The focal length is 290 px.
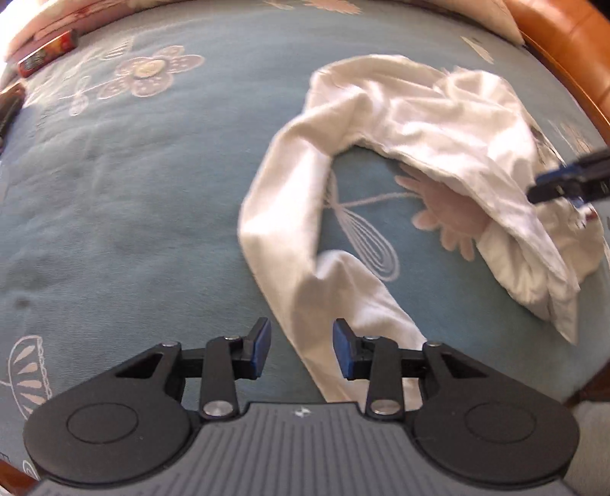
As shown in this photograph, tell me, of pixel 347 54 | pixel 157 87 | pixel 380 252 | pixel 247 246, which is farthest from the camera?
pixel 347 54

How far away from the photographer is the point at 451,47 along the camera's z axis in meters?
0.463

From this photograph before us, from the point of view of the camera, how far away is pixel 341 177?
0.273 metres

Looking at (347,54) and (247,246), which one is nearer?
(247,246)

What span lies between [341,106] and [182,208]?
200 millimetres

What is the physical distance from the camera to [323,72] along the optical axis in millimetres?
322

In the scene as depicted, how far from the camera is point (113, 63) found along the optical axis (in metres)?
0.352

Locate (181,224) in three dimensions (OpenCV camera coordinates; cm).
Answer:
(-11.0, -3.0, 24.1)

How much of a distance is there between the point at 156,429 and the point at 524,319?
333 mm

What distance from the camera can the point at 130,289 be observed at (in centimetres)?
21.6

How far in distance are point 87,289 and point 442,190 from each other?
38.0 cm

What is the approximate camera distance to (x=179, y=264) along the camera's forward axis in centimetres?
22.8

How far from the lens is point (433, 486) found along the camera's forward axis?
1.38 inches

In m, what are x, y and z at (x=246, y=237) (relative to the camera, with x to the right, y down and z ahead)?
(-0.043, -0.016, 0.216)

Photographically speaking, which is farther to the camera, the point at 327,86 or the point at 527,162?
the point at 327,86

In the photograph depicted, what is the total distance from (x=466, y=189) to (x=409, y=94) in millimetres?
206

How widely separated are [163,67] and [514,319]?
58.8 centimetres

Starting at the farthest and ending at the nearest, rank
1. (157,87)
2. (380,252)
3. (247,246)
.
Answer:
(157,87), (380,252), (247,246)

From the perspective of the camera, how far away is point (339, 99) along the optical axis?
0.295 m

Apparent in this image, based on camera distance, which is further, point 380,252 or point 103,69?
point 103,69

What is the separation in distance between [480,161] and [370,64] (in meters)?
0.231

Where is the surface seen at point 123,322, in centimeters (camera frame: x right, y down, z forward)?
(-15.4, 5.6, 20.6)

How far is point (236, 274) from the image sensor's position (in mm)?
230
